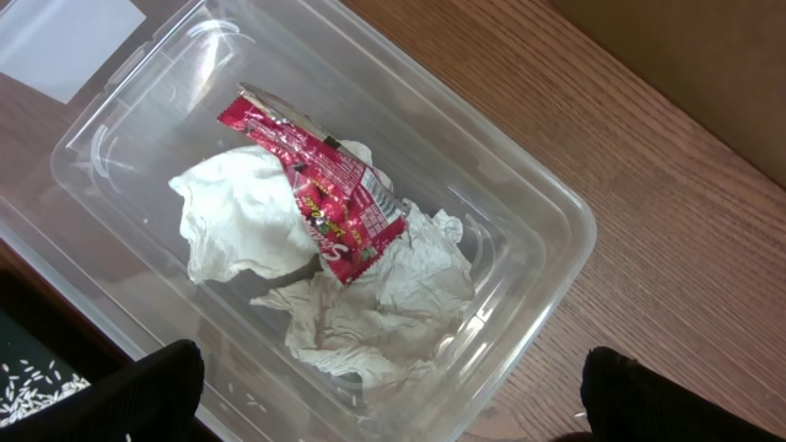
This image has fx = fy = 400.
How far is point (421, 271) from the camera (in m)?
0.262
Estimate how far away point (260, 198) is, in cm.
26.7
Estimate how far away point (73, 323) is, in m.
0.280
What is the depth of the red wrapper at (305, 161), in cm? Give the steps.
Real size ≈ 13.0 cm
Edges: (245, 86), (380, 255)
Apparent size = √((380 - 245)² + (255 - 86)²) = 216 px
Distance = focal length × real size / apparent size = 400 × 13.0 / 216 = 24.1 cm
